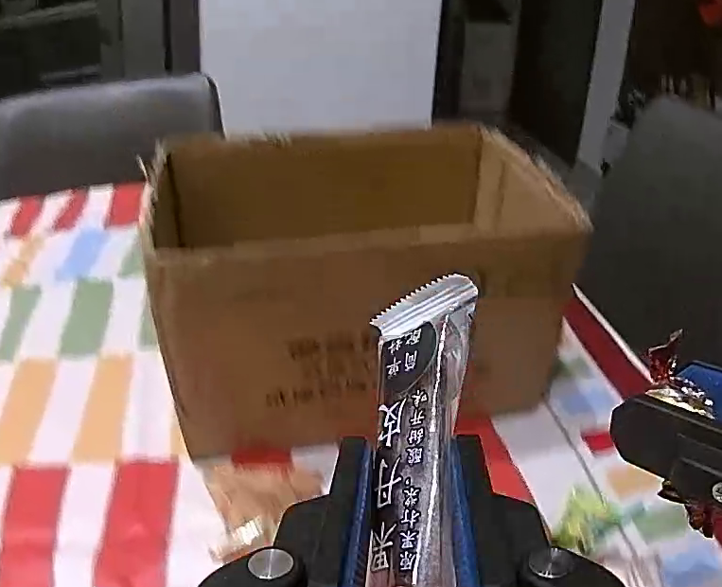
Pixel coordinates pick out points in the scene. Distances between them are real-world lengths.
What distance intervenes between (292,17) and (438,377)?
136.4cm

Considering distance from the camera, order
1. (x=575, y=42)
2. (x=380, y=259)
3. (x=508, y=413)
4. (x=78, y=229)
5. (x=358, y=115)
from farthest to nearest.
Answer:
(x=575, y=42) → (x=358, y=115) → (x=78, y=229) → (x=508, y=413) → (x=380, y=259)

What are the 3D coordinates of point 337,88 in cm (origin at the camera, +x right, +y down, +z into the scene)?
(-6.5, -51.9, 141.5)

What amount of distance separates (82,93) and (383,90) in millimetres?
866

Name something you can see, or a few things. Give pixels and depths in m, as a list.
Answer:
- long silver snack stick [415,468]: 0.114 m
- open cardboard box [359,286]: 0.281 m

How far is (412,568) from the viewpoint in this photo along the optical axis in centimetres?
10.5

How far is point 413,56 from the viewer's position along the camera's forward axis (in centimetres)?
140.1

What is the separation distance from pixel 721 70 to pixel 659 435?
9.316 ft

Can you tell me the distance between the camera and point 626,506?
31.1cm

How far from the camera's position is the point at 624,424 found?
13.4 cm

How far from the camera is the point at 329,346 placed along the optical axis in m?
0.302

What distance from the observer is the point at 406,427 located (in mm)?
119

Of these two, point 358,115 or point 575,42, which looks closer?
point 358,115

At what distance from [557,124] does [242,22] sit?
2.218 metres

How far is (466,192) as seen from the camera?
430mm

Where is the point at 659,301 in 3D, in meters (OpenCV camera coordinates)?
(0.430, 0.010, 0.766)

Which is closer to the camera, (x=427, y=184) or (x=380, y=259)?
(x=380, y=259)

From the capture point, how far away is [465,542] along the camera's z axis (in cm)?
8.7
